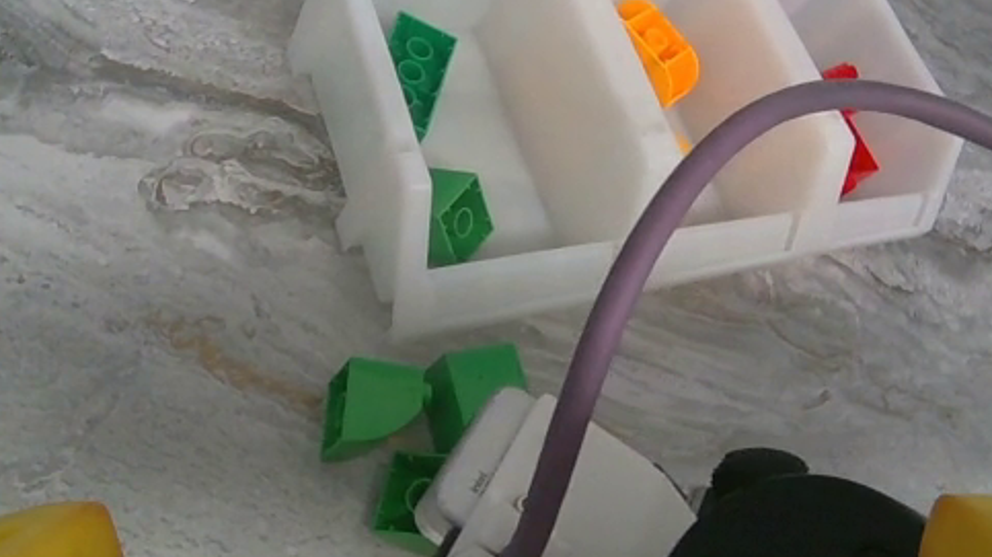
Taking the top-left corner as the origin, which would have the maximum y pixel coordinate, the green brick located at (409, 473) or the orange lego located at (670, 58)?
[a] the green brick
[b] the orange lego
a

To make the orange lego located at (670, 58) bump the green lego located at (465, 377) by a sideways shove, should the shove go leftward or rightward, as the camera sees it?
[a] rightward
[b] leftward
b

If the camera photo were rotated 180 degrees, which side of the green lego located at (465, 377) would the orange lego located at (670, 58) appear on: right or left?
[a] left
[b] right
a

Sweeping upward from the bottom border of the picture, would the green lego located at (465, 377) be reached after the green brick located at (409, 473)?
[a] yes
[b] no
a

